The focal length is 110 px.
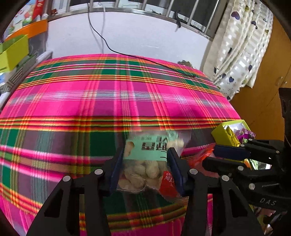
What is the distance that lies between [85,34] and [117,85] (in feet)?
1.63

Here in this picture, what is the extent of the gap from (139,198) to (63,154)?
11.4 cm

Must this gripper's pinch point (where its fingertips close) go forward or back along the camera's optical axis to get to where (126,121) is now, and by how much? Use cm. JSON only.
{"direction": "forward", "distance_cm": 4.6}

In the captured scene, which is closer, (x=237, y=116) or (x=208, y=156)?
(x=208, y=156)

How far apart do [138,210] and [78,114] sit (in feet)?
0.54

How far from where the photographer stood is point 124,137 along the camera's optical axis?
15.8cm

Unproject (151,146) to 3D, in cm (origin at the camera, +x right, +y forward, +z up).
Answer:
(0.7, 11.5, -2.6)

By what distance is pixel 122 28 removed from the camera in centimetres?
42.4

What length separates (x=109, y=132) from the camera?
15.8 cm

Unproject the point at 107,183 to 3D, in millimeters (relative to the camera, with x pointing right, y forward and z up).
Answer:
(-26, 68, -44)

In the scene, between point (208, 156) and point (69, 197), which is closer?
point (69, 197)

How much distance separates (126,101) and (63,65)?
272 millimetres

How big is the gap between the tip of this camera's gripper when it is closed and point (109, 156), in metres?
0.05

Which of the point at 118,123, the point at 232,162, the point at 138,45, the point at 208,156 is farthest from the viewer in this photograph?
the point at 138,45

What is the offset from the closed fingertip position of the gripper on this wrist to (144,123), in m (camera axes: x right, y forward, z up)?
(0.000, 0.053, 0.032)

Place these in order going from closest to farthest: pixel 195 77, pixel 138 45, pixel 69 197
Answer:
1. pixel 69 197
2. pixel 195 77
3. pixel 138 45

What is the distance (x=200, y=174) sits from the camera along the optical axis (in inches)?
2.80

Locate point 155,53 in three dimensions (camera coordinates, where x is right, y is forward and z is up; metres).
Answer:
(0.064, 0.572, 0.405)

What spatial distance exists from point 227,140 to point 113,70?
0.31 metres

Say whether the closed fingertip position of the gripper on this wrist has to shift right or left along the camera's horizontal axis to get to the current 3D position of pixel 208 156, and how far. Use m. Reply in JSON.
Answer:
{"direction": "right", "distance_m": 0.075}

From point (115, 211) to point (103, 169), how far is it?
65 mm

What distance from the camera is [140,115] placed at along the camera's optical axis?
192 mm

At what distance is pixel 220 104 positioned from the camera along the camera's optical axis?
31.2 centimetres

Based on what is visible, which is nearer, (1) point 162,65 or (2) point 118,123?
(2) point 118,123

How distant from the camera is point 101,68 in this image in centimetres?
27.0

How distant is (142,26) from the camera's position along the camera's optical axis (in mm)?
432

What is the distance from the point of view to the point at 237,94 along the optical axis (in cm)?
73.5
